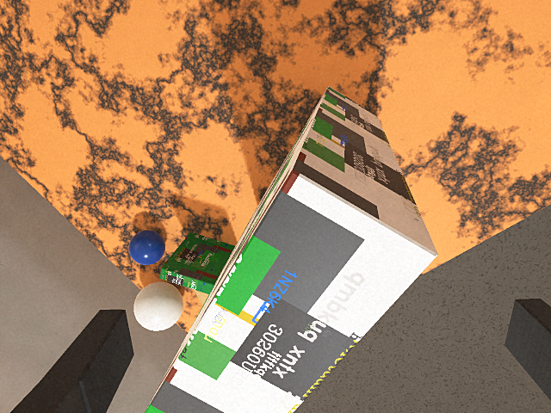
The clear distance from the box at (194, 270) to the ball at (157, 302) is 5.5 centimeters.
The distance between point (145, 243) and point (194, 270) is 7.6 centimeters.
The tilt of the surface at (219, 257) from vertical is 0°.
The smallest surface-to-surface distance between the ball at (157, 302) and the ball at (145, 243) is 2.7 centimeters.
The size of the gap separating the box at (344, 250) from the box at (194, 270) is 5.7 centimeters.
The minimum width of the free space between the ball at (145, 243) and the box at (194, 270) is 2.3 centimeters.
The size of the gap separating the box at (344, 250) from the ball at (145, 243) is 11.6 centimeters.
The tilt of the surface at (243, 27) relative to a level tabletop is 0°.
